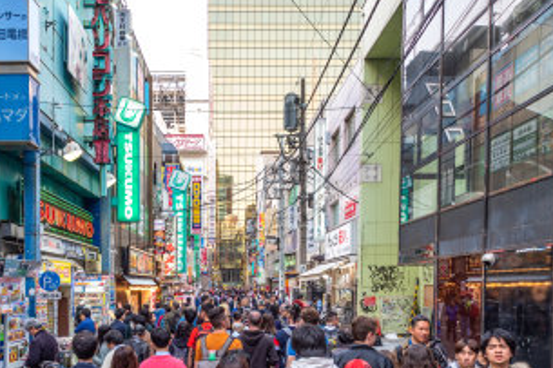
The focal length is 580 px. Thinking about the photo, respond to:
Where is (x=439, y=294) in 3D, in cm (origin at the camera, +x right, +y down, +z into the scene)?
(454, 320, 1766)

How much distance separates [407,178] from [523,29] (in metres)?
8.87

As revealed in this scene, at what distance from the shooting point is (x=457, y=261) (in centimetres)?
1660

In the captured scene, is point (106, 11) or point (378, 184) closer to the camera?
point (106, 11)

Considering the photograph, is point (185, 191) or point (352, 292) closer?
point (352, 292)

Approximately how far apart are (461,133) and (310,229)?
30855mm

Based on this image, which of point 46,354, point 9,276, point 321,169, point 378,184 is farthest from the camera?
point 321,169

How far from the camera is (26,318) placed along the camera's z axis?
12.7 metres

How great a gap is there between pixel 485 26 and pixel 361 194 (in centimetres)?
1182

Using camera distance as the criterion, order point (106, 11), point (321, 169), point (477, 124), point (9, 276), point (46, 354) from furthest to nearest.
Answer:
point (321, 169)
point (106, 11)
point (477, 124)
point (9, 276)
point (46, 354)

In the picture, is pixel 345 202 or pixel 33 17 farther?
pixel 345 202

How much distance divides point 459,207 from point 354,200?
10852 millimetres

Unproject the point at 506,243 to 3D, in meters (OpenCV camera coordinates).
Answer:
(4.55, 1.23, 12.78)

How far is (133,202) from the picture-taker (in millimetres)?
25041

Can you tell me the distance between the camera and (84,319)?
36.9 feet

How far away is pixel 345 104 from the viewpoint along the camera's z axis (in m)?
31.6

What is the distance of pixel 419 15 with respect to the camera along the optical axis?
1997cm

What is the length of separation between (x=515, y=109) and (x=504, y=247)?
281 cm

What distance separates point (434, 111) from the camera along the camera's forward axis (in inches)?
718

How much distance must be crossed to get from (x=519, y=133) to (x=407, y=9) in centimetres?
1015

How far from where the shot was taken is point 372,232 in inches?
988

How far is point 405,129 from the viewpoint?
70.6 feet

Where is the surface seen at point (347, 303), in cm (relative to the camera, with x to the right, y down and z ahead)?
(314, 561, 2789)
